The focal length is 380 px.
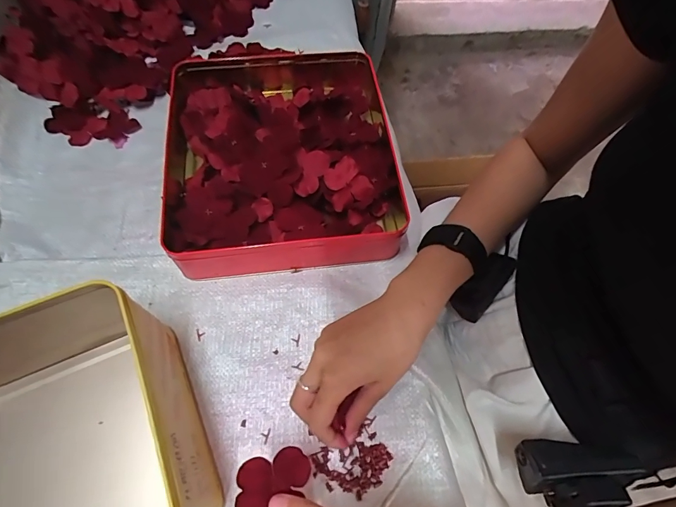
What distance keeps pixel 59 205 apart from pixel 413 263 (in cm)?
38.8

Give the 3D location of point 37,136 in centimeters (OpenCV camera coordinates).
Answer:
(-35.3, -13.7, 45.3)

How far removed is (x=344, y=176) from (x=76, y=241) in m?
0.29

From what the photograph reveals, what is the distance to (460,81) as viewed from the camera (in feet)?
4.82

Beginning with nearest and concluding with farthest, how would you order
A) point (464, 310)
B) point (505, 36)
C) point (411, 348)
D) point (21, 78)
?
point (411, 348)
point (464, 310)
point (21, 78)
point (505, 36)

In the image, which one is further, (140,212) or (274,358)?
(140,212)

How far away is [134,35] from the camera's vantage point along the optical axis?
1.623 feet

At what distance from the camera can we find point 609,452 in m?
0.25

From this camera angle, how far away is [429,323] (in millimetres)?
311

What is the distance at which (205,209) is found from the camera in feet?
1.25

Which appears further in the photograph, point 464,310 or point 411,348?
point 464,310

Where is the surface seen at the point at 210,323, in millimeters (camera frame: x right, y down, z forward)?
(-126, 69, 378)

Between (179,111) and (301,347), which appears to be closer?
(301,347)

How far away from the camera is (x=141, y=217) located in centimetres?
42.3

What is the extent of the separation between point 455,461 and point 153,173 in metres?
0.44

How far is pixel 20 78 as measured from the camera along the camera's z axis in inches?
17.68

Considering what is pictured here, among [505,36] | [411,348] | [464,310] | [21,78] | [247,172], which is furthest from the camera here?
[505,36]

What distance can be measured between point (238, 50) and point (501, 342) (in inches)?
19.18

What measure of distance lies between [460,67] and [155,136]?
1348mm

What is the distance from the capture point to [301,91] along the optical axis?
1.538 feet

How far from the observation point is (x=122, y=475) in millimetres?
317

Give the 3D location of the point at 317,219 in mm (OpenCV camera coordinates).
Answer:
(-21, -36, 402)

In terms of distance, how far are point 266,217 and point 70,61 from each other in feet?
0.98
